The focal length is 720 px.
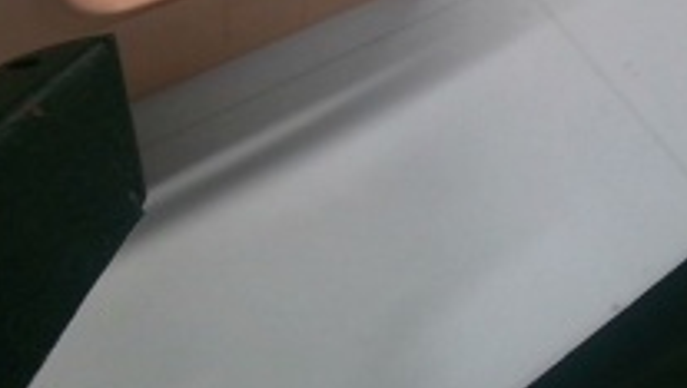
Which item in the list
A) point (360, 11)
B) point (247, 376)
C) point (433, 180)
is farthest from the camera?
point (360, 11)

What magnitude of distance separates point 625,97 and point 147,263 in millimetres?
151

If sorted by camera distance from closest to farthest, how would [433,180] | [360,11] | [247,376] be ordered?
[247,376] < [433,180] < [360,11]

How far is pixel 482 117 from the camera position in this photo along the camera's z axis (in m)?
0.214

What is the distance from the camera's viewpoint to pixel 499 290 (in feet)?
0.633

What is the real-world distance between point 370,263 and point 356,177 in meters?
0.025

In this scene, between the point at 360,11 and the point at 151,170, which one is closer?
the point at 151,170

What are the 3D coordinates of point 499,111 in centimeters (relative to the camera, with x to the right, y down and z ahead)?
(4.8, -2.5, 21.6)

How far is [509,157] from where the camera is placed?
0.210 meters

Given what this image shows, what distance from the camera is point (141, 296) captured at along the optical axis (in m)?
0.186

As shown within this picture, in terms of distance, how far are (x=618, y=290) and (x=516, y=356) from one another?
0.120 ft

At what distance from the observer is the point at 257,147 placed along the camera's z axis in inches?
8.03

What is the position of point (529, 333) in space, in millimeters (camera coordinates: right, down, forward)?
(49, 37, 189)

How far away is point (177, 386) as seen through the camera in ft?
0.583

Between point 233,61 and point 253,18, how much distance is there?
0.021 meters

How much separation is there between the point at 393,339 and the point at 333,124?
6.3 cm

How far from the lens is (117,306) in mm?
184

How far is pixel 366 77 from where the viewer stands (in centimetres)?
21.6

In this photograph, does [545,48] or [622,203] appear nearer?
[622,203]

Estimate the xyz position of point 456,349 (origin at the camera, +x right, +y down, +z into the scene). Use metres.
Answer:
(0.029, 0.040, 0.185)

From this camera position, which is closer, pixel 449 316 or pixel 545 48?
pixel 449 316

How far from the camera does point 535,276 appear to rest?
0.640ft

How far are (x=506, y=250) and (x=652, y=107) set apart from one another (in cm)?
7.4
